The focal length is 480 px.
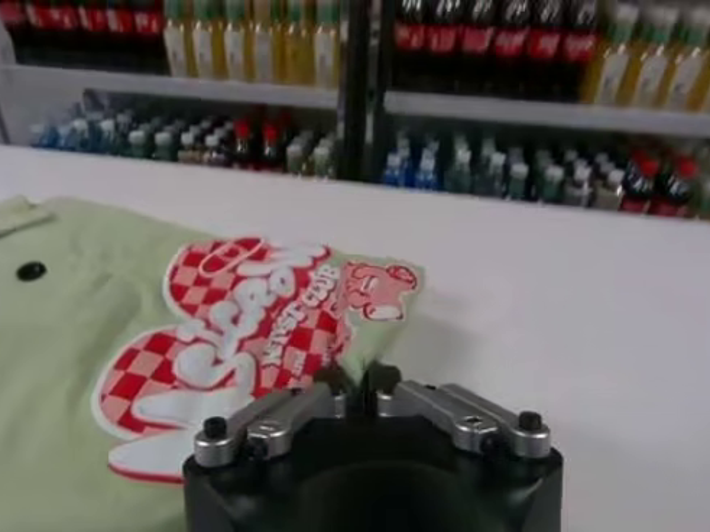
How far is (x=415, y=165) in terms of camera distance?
1232mm

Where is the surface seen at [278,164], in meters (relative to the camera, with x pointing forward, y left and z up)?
(1.233, 0.198, 0.261)

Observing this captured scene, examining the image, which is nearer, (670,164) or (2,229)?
(2,229)

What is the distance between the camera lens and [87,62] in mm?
1179

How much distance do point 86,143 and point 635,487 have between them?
4.698 ft

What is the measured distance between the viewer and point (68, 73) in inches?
46.14

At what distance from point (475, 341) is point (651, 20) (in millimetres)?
1027

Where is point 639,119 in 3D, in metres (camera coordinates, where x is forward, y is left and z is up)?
(1.053, -0.620, 0.319)

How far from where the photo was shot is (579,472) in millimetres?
210

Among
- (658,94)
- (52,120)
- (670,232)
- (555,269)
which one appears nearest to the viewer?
(555,269)

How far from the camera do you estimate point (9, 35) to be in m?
1.201

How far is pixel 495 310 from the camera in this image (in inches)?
11.98

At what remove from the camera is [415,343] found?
0.274m

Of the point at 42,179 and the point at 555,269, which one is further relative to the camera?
the point at 42,179

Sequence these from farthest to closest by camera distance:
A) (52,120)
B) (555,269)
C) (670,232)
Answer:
(52,120) > (670,232) > (555,269)

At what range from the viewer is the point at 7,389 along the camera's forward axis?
0.221m

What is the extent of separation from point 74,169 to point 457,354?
1.333 ft

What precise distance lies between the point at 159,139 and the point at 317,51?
0.485 m

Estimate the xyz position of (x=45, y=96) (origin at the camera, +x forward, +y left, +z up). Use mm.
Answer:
(1453, 953, 522)

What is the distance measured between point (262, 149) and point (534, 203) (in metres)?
0.698

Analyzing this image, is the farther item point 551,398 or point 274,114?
point 274,114

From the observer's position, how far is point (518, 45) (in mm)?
1027

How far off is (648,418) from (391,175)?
39.21 inches
